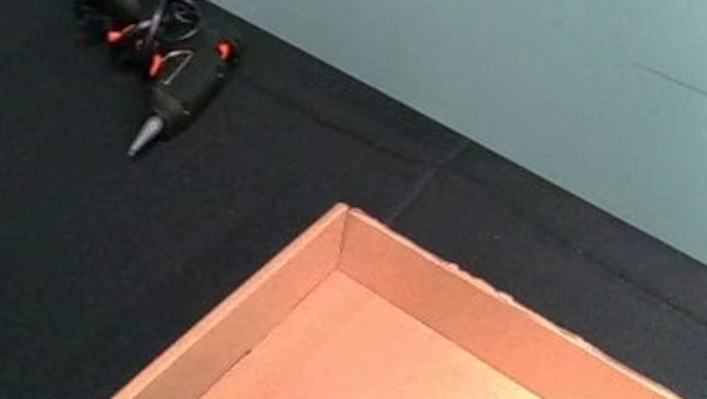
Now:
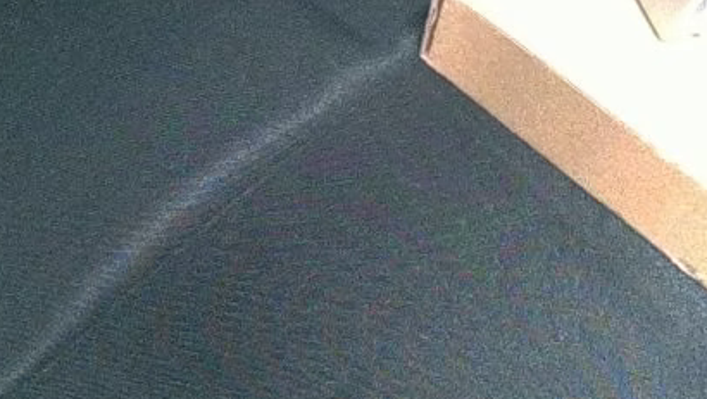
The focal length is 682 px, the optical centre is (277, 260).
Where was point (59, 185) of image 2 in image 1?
out of view
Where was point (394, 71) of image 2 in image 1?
out of view
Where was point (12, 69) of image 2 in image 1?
out of view
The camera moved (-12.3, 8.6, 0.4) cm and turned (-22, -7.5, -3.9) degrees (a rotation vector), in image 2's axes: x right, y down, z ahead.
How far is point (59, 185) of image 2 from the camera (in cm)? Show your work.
Same point in image 1: out of view, so can't triangulate
Depth by eye ≈ 23.6 cm
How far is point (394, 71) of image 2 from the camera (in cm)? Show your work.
Same point in image 1: out of view, so can't triangulate
Depth by eye ≈ 25.2 cm
